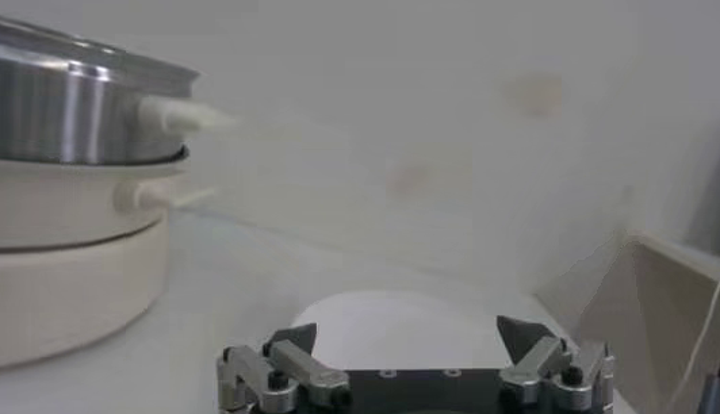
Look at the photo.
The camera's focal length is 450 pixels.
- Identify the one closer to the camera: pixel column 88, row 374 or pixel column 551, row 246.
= pixel column 88, row 374
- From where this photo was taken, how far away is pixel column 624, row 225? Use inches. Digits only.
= 28.2
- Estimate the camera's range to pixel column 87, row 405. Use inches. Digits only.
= 11.7
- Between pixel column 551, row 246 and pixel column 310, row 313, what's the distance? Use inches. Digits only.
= 18.4
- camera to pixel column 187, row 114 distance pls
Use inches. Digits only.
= 12.8
